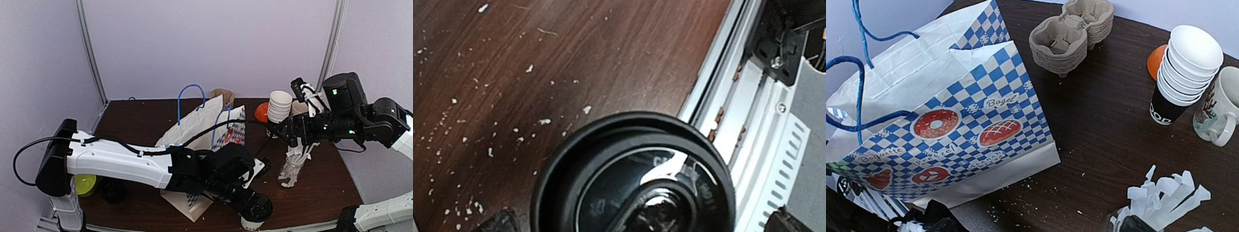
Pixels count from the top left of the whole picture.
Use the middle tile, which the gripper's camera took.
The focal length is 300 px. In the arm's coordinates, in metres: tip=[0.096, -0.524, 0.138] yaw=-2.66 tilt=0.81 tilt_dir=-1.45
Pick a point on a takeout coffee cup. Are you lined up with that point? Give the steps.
Takeout coffee cup: pixel (636, 202)
Going straight down, the gripper lands at: (634, 225)
Error right in the image ≈ 0.000 m
Error up in the image ≈ 0.009 m
Image right, in the arm's axes = (cos(yaw), sin(yaw)) = (cos(-2.66), sin(-2.66)) = (-0.886, -0.463)
Image up, in the arm's axes = (-sin(yaw), cos(yaw)) = (0.463, -0.886)
Move = error right * image right + error up * image up = 0.000 * (-0.886, -0.463) + 0.009 * (0.463, -0.886) = (0.004, -0.008) m
New position = tip + move = (0.096, -0.524) + (0.004, -0.008) = (0.100, -0.532) m
Distance to move = sqrt(0.004^2 + (-0.008)^2) = 0.009 m
Lined up (within 0.02 m)? 0.009 < 0.02, so yes
